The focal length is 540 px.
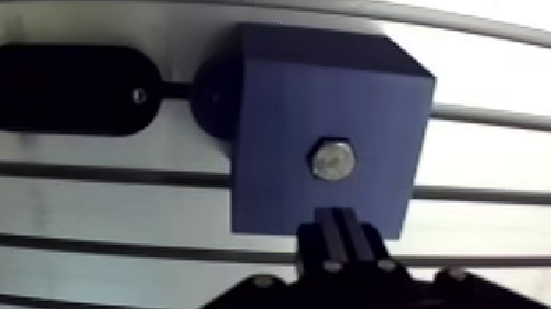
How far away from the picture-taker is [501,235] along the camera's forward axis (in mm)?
323

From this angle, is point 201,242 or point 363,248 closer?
point 363,248

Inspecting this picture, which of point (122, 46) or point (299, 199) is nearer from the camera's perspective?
point (299, 199)

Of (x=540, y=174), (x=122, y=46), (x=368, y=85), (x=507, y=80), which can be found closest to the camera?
(x=368, y=85)

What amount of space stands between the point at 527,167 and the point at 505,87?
57 millimetres

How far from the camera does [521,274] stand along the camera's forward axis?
34.1 cm

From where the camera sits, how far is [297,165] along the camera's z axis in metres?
0.211

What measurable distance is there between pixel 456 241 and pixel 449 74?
0.361 feet

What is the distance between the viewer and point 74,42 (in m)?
0.250

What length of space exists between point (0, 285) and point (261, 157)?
219 millimetres

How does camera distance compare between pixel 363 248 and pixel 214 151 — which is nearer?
pixel 363 248

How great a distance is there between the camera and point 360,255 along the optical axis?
0.147 meters

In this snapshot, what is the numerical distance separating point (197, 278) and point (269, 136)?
0.147 m

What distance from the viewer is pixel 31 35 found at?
0.806 feet

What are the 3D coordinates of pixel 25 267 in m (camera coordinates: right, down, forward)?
(-0.157, 0.071, 0.306)

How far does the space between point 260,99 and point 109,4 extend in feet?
0.334

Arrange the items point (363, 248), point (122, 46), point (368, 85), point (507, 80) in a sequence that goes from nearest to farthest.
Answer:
1. point (363, 248)
2. point (368, 85)
3. point (122, 46)
4. point (507, 80)

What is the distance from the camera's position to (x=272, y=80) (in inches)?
7.69

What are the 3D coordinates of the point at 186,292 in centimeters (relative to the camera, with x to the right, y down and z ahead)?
(-5.5, 8.6, 32.2)

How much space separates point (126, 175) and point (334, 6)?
14.4 cm

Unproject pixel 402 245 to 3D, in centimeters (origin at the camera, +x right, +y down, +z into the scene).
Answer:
(7.8, 5.5, 31.9)

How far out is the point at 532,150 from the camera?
29.7 centimetres

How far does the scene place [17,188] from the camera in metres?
0.281
